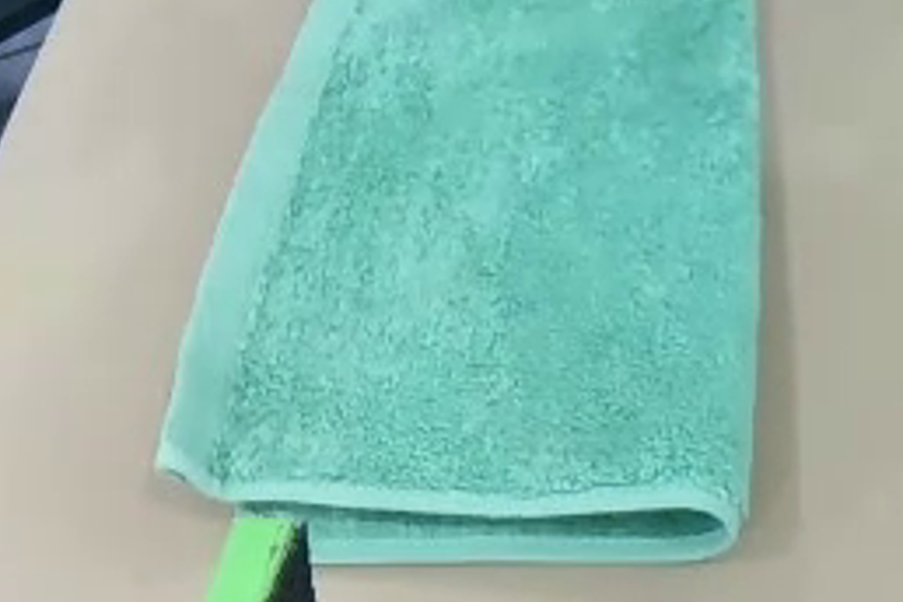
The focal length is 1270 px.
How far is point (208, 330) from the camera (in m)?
0.394
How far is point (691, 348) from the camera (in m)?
0.393
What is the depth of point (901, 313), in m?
0.402
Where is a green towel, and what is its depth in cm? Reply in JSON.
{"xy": [474, 337], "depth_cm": 39.8}
